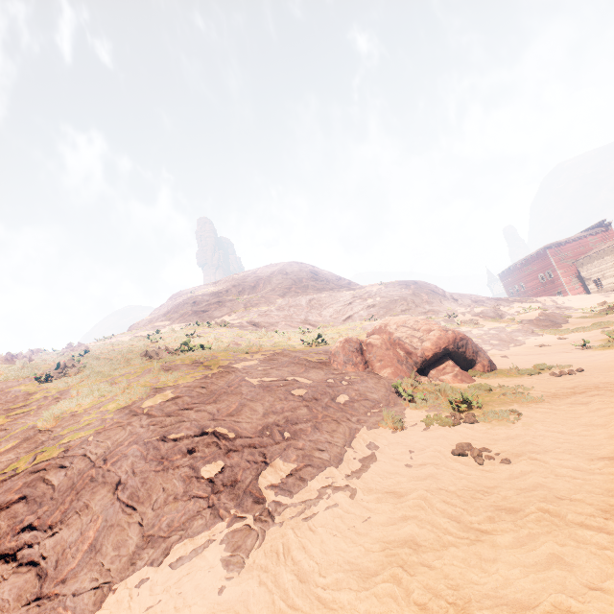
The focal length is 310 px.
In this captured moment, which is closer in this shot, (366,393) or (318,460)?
(318,460)

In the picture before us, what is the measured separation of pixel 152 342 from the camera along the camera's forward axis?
1508 cm

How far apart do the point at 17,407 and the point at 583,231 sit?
265 ft

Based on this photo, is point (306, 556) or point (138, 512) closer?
point (306, 556)

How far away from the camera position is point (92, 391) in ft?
25.8

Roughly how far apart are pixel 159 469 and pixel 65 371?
7401 mm

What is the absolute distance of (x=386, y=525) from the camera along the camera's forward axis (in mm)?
3998

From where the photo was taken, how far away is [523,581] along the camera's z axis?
9.17 feet

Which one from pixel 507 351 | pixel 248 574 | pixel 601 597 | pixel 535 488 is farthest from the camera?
pixel 507 351

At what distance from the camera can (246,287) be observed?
43.6m

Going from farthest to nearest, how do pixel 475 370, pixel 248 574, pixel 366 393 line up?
pixel 475 370, pixel 366 393, pixel 248 574

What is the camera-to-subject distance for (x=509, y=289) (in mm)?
67188

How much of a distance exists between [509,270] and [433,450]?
72632mm

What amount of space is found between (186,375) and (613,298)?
4580 cm

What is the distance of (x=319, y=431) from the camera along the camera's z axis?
6504mm

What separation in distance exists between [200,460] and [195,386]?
107 inches

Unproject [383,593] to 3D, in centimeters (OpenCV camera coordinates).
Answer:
(76, 285, 306)

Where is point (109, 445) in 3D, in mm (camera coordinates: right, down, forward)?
(-3620, 2545, 5637)

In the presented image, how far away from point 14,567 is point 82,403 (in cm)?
395

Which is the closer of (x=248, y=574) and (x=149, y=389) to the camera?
(x=248, y=574)

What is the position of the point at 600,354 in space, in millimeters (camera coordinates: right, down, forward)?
(10017, 1623, 10492)

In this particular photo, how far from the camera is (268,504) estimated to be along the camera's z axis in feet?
15.2

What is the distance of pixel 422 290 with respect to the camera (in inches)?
1325
